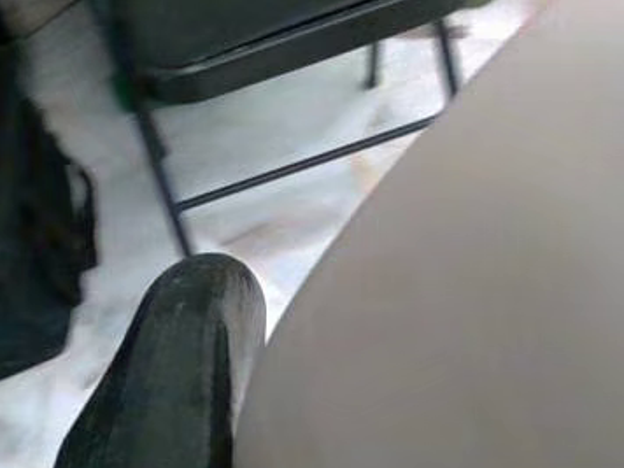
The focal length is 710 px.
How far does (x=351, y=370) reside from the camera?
65mm

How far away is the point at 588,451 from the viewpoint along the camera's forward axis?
0.172ft

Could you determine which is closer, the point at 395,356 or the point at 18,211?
the point at 395,356

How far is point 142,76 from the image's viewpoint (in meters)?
0.712

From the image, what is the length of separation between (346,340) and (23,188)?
0.888 meters

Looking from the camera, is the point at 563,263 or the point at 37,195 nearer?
the point at 563,263

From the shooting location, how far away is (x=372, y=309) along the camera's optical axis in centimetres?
6.5

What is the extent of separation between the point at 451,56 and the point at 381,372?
91.3 centimetres

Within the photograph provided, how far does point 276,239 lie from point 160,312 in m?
0.926

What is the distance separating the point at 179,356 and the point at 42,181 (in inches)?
36.64

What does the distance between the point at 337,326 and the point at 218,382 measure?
0.045ft

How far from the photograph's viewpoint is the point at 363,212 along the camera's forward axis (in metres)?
0.072

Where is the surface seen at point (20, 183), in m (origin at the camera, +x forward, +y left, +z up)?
(0.869, 0.366, 0.065)

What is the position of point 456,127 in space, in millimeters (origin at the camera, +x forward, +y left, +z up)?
(65, -13, 9)

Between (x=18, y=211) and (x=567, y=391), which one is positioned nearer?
(x=567, y=391)

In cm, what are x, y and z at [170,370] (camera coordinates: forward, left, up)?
(7.0, 1.4, -1.4)

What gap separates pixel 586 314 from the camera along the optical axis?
5.4 cm

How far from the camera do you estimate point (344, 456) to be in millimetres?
63

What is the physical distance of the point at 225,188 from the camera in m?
0.872

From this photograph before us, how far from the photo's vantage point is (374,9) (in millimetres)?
714

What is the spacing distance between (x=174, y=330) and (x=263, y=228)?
951 millimetres
